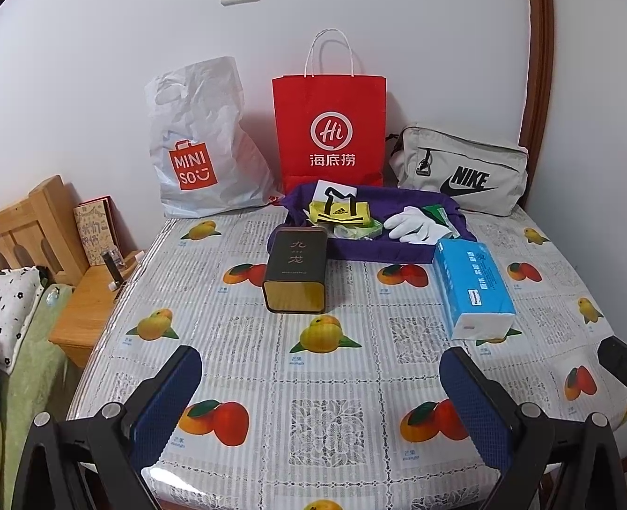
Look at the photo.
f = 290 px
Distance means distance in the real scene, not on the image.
Distance from the spot at 335,378 to the spot at 138,200?
Answer: ~76.5 cm
Give me the range from the camera to the spot at 520,109.
Answer: Somewhere near 61.0 cm.
What's the camera-distance offset of the spot at 389,320 beyond the spot at 177,446?
Answer: The spot at 389,320 is farther by 13.7 cm.
What depth does the camera see the spot at 151,47 at?
Answer: Around 49.0 cm.
Next, the distance between the spot at 389,320 and the spot at 195,146.
Answer: It's about 44.2 cm.
depth of the spot at 195,146
Answer: 47.3 cm from the camera.
How far from the camera would you say the spot at 335,378 is?
Answer: Roughly 30.8 cm from the viewpoint.
Q: distance between the spot at 520,109 and the spot at 151,47?
Answer: 102.2 cm or so.
